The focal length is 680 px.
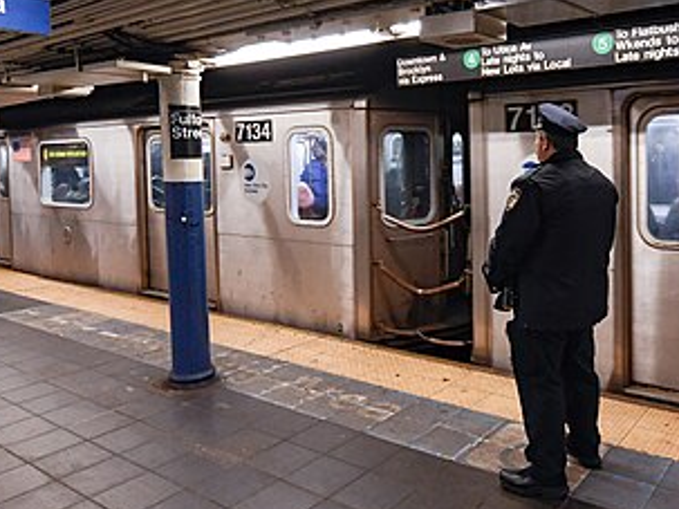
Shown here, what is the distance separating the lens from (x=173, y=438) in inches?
162

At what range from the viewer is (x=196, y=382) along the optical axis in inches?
199

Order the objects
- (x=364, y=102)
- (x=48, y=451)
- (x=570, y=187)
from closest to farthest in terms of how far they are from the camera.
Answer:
(x=570, y=187) → (x=48, y=451) → (x=364, y=102)

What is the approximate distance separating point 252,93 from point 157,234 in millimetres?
2411

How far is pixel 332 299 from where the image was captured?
645 centimetres

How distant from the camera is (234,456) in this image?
385cm

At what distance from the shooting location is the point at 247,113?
6.85 m

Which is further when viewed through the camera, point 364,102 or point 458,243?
point 458,243

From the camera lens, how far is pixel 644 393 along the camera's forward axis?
4570 millimetres

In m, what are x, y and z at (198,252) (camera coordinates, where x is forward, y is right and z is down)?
(5.18, -1.06, -0.03)

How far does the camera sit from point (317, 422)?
4283 millimetres

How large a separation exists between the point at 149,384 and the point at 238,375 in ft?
2.14

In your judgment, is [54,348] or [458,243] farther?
[458,243]

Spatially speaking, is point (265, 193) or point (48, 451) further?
point (265, 193)

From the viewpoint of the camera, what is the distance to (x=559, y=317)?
3.19m

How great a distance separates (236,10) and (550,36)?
2.03 meters

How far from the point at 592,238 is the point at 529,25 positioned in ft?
5.96

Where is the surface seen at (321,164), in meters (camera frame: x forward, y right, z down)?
(6.42, -0.17, -0.86)

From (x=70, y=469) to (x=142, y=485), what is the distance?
0.48 meters

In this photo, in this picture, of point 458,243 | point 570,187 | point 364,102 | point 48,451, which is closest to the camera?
point 570,187

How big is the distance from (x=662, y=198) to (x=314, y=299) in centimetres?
330

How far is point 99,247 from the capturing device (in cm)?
893

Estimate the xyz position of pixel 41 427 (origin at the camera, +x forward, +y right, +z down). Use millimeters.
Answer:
(4326, -1844, 1060)
